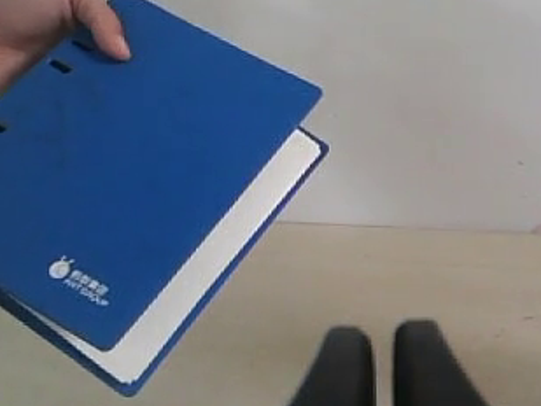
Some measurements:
- Compared to the spot at pixel (x=170, y=324), how much farther from the lens is the spot at pixel (x=305, y=301)?
- 0.340m.
- Work out how far the spot at pixel (x=35, y=156) is from the camera's viewpoint.
- 0.401m.
- depth of the spot at pixel (x=48, y=193)
- 0.392m.
- Give the depth of the spot at pixel (x=165, y=380) relative to the camera.
- 0.658m.
- What is the depth value of the spot at pixel (x=494, y=324)?
- 0.612m.
- How far is the spot at pixel (x=459, y=18) from where the picture was taken?
- 0.655m.
- What is the Euclidean distance between the spot at pixel (x=170, y=324) and the spot at pixel (x=305, y=301)?
- 0.348m.
